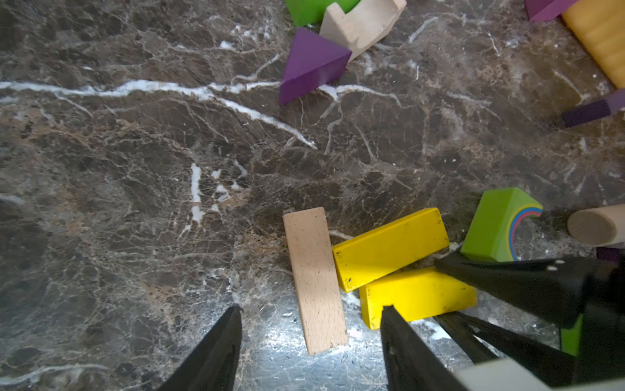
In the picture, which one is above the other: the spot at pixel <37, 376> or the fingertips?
the fingertips
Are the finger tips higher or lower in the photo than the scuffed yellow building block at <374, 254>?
lower
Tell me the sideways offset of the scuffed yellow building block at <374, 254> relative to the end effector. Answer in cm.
right: 4.6 centimeters
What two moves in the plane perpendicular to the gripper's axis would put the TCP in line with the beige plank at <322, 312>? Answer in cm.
right: 0.8 centimeters, down: 4.6 centimeters
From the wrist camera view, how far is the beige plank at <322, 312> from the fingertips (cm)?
about 5.9 centimeters
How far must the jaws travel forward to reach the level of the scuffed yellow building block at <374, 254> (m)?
about 0.060 meters
